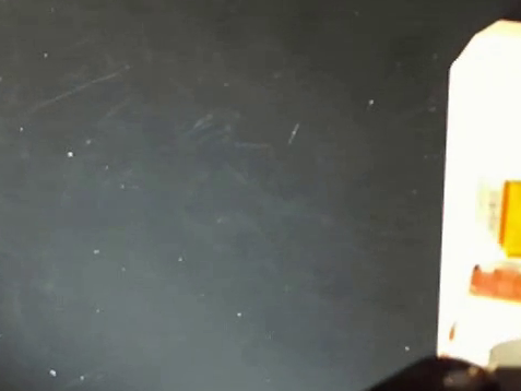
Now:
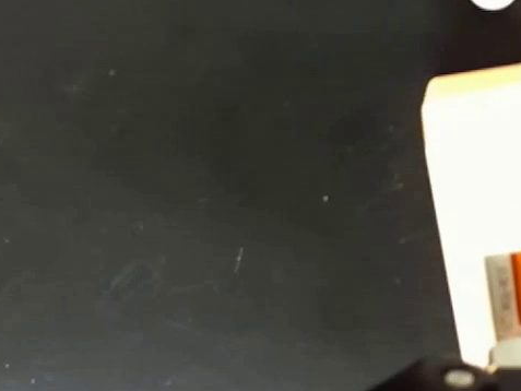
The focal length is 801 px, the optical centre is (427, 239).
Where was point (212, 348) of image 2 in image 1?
[258, 203]
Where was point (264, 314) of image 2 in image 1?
[303, 186]
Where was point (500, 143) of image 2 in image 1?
[497, 86]
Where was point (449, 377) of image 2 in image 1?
on the gripper
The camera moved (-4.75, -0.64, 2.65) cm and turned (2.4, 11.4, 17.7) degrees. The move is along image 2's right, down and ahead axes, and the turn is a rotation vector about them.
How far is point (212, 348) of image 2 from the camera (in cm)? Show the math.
Match in image 1: (258, 203)
Lens distortion: small
Corrected for the turn = (258, 203) rotated by (-2.4, -11.4, -17.7) degrees = (86, 317)
Disparity in x = 86 - 212 = -126 px
Pixels from centre = 86 - 427 = -341 px
Depth = (focal length * move right - pixels from centre * move ahead) / disparity = (801 * (-4.75) - (-341) * 2.65) / (-126) = (-3804.75 - (-903.65)) / (-126) = -2901.1 / (-126) = 23.0 cm
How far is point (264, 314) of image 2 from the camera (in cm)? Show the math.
Match in image 1: (303, 186)
Lens distortion: small
Corrected for the turn = (303, 186) rotated by (-2.4, -11.4, -17.7) degrees = (129, 285)
Disparity in x = 129 - 264 = -135 px
Pixels from centre = 129 - 427 = -298 px
Depth = (focal length * move right - pixels from centre * move ahead) / disparity = (801 * (-4.75) - (-298) * 2.65) / (-135) = (-3804.75 - (-789.7)) / (-135) = -3015.05 / (-135) = 22.3 cm
